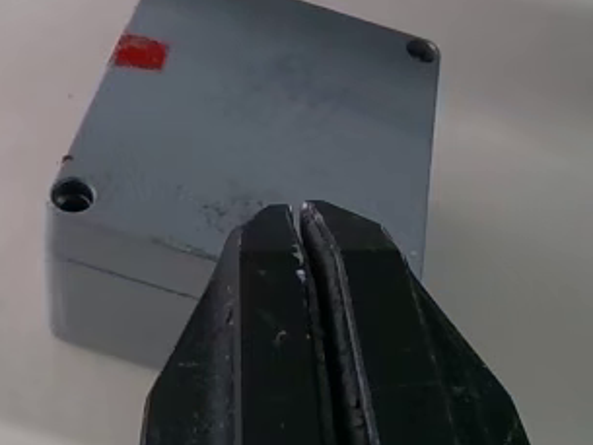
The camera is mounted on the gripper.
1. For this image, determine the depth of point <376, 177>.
approx. 0.159 m
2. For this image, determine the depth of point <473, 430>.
approx. 0.065 m
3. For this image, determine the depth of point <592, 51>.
approx. 0.298 m
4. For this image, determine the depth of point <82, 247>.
approx. 0.143 m
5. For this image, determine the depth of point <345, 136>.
approx. 0.163 m
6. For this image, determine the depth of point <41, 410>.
approx. 0.171 m
